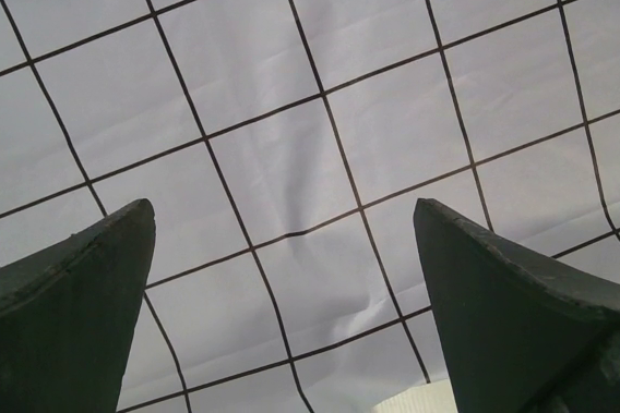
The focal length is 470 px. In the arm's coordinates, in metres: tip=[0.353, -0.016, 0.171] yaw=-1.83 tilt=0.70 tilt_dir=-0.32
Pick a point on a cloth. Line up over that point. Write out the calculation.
Cloth: pixel (282, 59)
Spot straight below the gripper: (275, 136)
Gap right in the image ~ 0.004 m
Gap up in the image ~ 0.050 m
Image right, in the arm's axes = (cos(yaw), sin(yaw)) = (cos(-1.83), sin(-1.83)) = (-0.256, -0.967)
Image up, in the arm's axes = (-sin(yaw), cos(yaw)) = (0.967, -0.256)
Move = gap right * image right + gap up * image up = 0.004 * (-0.256, -0.967) + 0.050 * (0.967, -0.256) = (0.047, -0.017) m
Target = tip + move = (0.353, -0.016) + (0.047, -0.017) = (0.400, -0.033) m
Distance to move = sqrt(0.047**2 + (-0.017)**2) = 0.050 m
Lined up already (within 0.02 m)? 0.050 >= 0.02, so no
